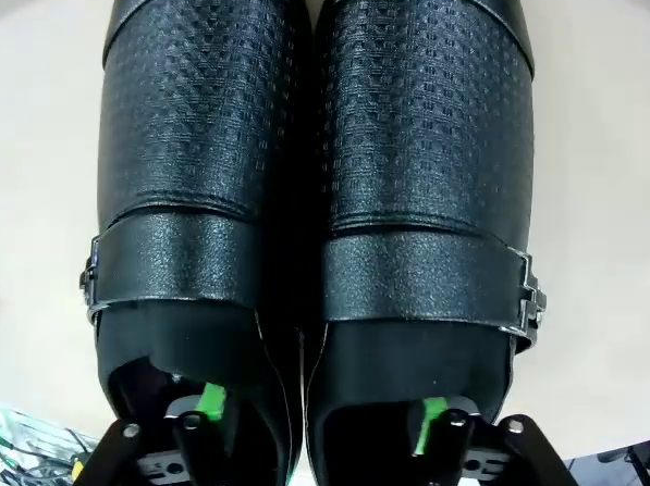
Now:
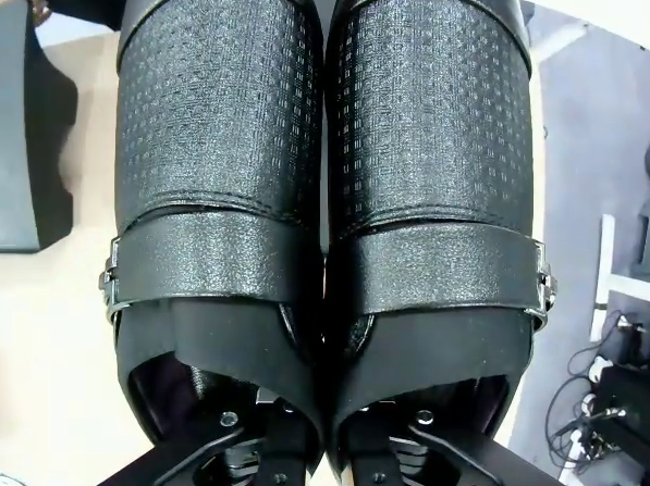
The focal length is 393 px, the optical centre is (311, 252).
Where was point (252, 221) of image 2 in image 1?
moved
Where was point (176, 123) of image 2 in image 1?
moved
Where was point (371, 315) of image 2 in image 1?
moved
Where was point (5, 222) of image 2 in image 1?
out of view
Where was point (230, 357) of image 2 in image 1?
moved
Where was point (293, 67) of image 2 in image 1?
moved
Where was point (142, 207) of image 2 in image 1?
moved
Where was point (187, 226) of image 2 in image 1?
moved
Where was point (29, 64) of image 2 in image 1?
out of view
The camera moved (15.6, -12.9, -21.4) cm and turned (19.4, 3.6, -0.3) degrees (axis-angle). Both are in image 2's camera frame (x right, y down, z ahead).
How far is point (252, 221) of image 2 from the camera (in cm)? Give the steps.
Same point in image 1: it moved, so can't triangulate
Depth by eye ≈ 10.6 cm
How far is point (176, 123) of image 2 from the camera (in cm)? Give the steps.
Same point in image 1: it moved, so can't triangulate
Depth by eye ≈ 10.9 cm
